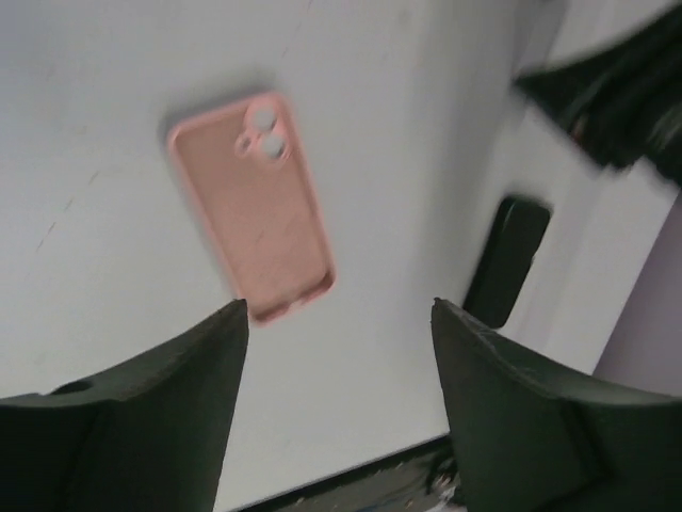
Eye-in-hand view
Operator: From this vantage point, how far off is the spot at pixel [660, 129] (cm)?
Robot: about 25.2 cm
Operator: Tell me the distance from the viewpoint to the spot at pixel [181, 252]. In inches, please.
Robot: about 10.3 in
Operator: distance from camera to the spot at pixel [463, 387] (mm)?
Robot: about 109 mm
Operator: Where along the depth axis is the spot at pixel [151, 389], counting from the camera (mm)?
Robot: about 72 mm
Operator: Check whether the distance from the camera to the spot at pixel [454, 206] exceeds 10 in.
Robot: yes
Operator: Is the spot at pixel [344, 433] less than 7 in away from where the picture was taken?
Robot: no
